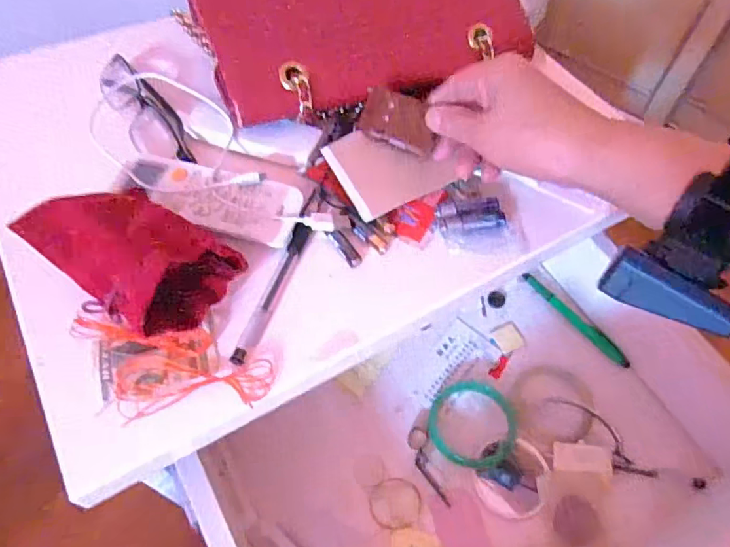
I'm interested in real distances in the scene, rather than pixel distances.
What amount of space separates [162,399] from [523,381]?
0.31 m

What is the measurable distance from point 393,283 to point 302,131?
0.478 feet

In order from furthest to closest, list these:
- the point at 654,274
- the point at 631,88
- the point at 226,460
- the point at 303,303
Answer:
the point at 631,88 > the point at 226,460 > the point at 303,303 > the point at 654,274

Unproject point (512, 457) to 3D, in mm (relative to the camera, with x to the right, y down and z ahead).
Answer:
(125, 156, 439)

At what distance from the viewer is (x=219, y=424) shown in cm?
29.1

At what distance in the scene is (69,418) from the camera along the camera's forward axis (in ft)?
0.96

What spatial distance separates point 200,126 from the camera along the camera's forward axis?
406mm

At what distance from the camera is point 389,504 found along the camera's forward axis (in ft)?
1.39

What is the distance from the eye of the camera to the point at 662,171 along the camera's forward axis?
0.841ft

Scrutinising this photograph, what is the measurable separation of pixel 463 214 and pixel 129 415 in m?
0.24

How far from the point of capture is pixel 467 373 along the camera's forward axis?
48.3 centimetres

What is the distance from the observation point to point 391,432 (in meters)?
0.45

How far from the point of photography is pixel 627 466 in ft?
1.42

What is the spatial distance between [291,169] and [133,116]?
0.14 m

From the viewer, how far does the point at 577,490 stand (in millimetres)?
422

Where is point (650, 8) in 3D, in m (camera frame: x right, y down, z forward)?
(0.502, -0.466, 0.901)

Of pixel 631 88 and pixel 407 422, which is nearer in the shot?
pixel 407 422

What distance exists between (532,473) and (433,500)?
8.6 centimetres

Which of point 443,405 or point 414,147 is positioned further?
point 443,405

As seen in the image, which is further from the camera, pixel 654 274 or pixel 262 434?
pixel 262 434

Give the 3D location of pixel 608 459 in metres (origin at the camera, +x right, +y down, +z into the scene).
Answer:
(0.203, 0.155, 0.429)

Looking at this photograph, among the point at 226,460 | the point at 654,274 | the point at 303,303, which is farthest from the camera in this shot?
the point at 226,460

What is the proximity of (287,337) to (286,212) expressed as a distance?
8.6 centimetres
